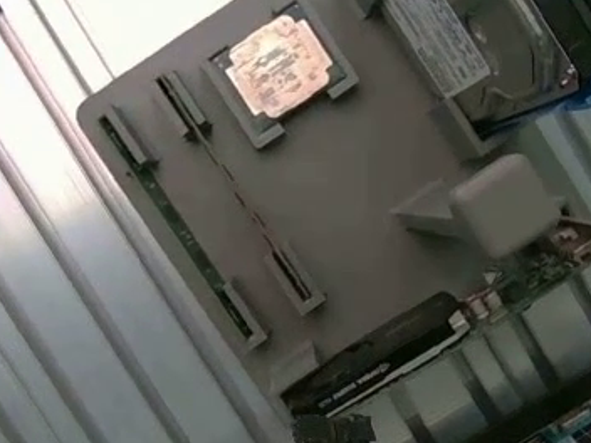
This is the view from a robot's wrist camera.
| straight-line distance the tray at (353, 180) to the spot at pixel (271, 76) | 0.070 m |
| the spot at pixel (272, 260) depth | 0.341 m |
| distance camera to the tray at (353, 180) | 0.359 m |
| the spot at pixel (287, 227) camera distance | 0.359 m |
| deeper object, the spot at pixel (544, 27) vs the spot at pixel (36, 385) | the spot at pixel (36, 385) |
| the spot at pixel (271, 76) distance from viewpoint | 0.344 m |
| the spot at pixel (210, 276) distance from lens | 0.343 m |
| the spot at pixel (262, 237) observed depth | 0.359 m |
